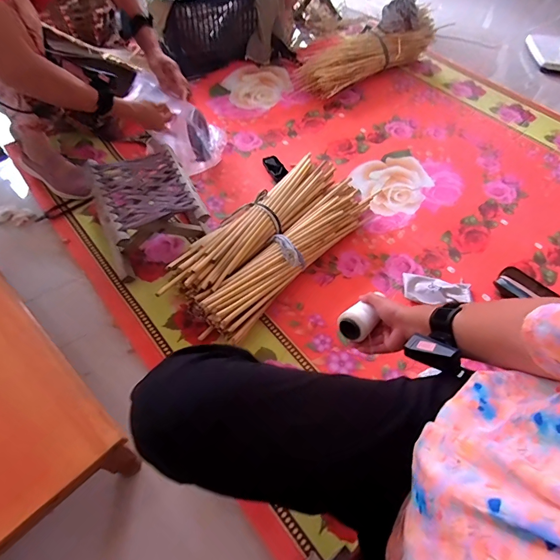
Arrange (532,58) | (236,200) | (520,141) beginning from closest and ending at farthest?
1. (236,200)
2. (520,141)
3. (532,58)

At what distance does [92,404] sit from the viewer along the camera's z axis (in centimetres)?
53.6

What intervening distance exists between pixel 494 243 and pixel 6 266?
4.461ft

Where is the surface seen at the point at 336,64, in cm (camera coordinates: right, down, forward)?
(21.2, -80.8, 137.2)

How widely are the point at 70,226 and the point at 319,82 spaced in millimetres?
1003

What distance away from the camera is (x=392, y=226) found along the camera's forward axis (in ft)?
3.51

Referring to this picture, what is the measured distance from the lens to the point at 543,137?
4.385ft

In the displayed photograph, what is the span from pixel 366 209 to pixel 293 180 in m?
0.24

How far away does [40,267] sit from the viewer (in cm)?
101.4

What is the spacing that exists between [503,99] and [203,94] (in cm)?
118.2

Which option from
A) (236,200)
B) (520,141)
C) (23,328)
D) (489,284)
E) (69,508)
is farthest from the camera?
(520,141)

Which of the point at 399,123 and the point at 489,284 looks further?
the point at 399,123

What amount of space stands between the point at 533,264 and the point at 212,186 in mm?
946

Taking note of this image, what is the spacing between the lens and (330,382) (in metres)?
0.40

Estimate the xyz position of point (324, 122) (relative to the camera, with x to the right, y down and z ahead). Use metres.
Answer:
(0.164, -0.583, 1.353)

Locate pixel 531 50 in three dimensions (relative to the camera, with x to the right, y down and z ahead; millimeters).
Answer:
(1148, -1048, 1668)

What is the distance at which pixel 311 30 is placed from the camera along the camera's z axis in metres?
1.77

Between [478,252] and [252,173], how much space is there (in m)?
0.71

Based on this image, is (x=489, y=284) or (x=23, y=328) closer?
(x=23, y=328)

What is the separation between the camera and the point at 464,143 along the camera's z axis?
129.8 centimetres

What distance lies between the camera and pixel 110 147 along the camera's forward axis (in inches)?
47.37

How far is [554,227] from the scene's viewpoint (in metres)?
1.09

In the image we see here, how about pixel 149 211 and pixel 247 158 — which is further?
pixel 247 158
